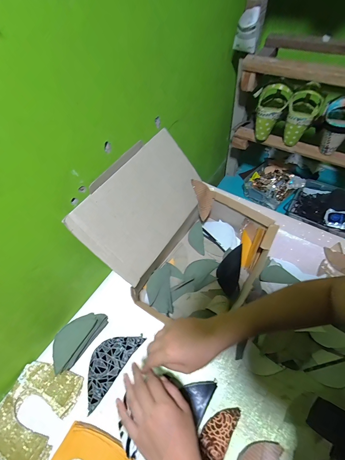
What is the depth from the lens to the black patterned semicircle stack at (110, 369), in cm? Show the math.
Opposite edges: (143, 338), (87, 415)
True span parallel to the image plane: about 20.3 cm
Span in the image = sqrt((143 - 87)^2 + (415 - 338)^2) = 95 px
Focal length: about 230 px
Distance = focal length * true span / span in the image = 230 * 20.3 / 95 = 49.1 cm
